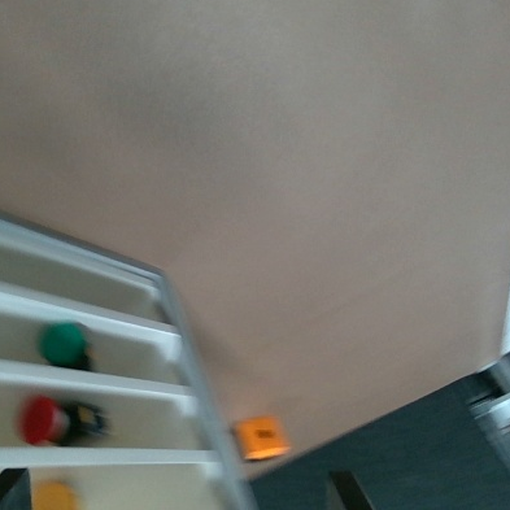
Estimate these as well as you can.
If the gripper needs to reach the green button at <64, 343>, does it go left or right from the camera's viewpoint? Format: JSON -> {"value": "left"}
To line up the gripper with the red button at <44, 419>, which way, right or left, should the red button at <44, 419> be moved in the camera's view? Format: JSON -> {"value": "right"}
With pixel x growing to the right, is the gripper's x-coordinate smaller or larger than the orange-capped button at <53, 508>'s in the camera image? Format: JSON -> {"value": "larger"}
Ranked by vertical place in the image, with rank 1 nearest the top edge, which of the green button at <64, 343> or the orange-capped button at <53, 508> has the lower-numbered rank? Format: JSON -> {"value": "the green button"}
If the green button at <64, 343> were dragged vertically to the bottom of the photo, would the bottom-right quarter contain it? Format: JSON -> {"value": "no"}
